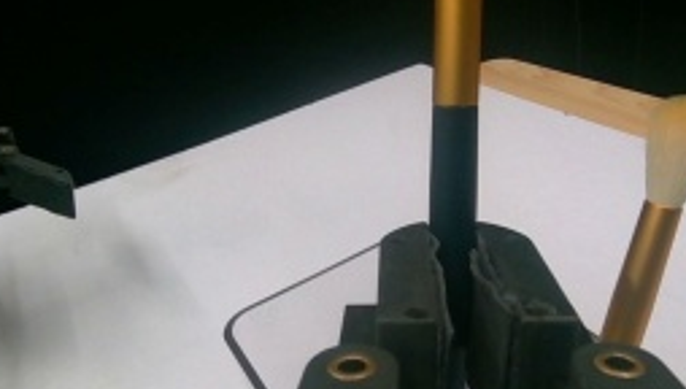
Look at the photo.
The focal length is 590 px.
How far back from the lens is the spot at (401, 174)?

Around 40.6 centimeters

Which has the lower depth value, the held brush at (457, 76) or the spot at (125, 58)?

The held brush at (457, 76)

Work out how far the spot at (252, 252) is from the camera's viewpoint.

Around 35.8 centimeters

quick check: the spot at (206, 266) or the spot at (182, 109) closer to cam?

The spot at (206, 266)

